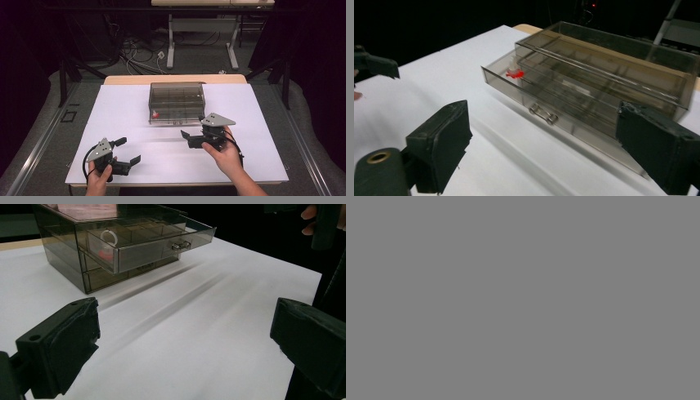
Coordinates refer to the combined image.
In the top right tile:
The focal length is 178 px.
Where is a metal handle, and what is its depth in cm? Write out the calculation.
Location: (542, 114)
Endpoints: (530, 106), (555, 121)
Span in pixels = √((555 − 530)² + (121 − 106)²) = 29 px
Actual span ≈ 3.5 cm
Depth = focal length × actual span / span in pixels = 178 × 3.5 / 29 = 21.5 cm
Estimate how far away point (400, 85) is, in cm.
38.5
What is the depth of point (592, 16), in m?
1.762
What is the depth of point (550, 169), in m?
0.238
